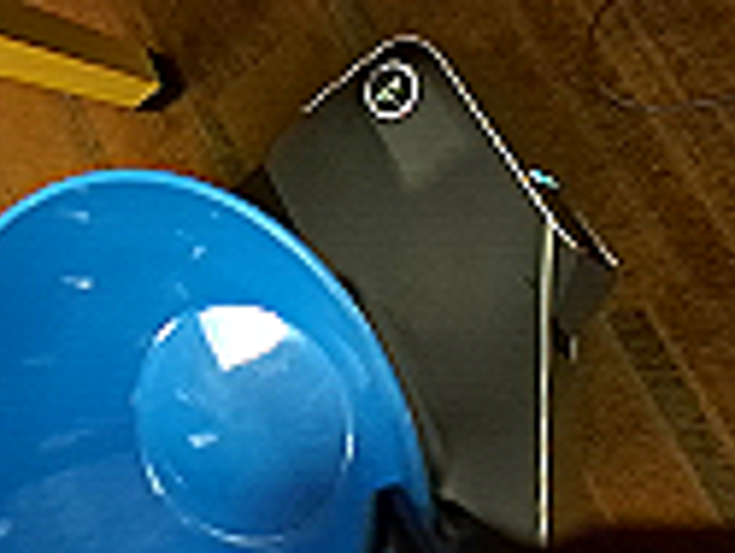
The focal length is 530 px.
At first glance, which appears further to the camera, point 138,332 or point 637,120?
point 637,120

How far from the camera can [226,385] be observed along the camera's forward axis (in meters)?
0.188

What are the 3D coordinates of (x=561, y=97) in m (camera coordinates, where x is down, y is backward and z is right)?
(-0.244, -0.741, 0.261)

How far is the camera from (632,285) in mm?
746

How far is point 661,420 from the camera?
2.478ft

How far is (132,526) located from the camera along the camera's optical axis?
17.6cm

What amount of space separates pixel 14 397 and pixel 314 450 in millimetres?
99

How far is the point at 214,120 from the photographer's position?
949mm

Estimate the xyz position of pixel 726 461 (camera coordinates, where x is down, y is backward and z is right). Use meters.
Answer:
(0.244, -0.734, 0.469)

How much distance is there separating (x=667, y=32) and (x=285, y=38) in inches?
21.69

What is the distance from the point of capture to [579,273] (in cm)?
49.4

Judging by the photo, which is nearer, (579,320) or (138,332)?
(138,332)

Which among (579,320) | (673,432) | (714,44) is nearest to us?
(579,320)

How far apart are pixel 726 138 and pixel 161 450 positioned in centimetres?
75.1

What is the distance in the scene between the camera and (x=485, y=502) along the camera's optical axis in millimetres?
500

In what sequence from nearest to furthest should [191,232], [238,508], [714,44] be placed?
1. [191,232]
2. [238,508]
3. [714,44]

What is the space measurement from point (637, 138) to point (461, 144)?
1.113 feet

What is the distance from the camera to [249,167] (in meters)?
0.933

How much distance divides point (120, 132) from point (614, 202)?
89.8 cm

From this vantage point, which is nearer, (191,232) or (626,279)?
(191,232)

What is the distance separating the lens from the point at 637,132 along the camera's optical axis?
0.717 metres

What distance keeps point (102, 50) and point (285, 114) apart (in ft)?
0.981

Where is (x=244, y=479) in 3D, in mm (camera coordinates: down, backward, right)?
(70, -181, -43)
